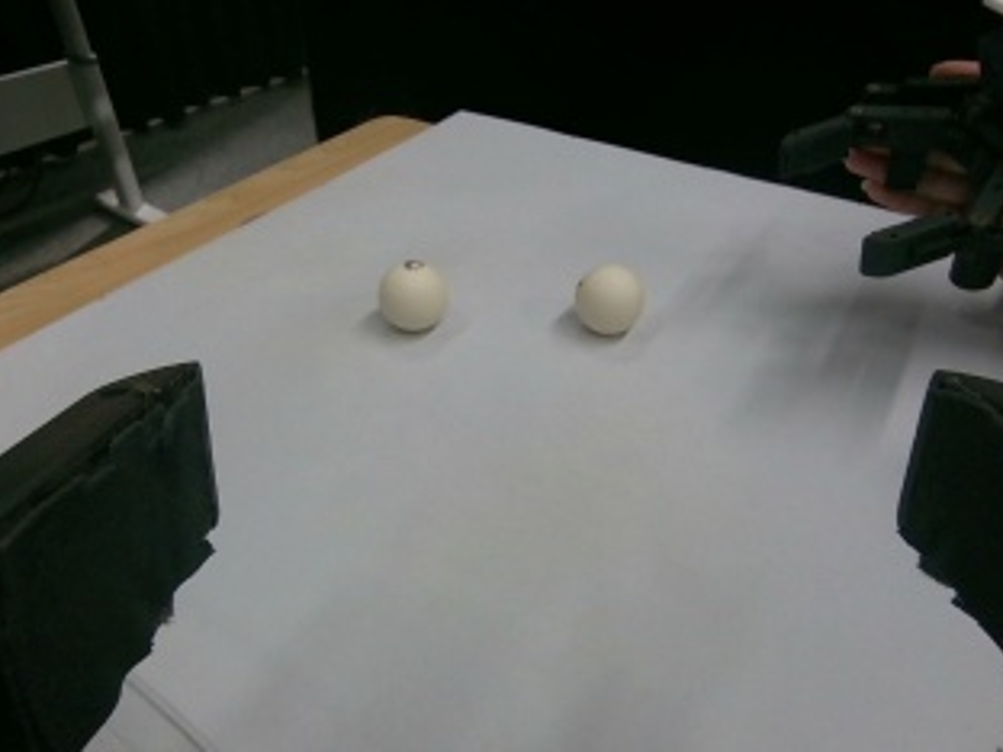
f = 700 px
Q: How much jaw opening does the white ball near (413,294) require (metres)?
A: 0.038 m
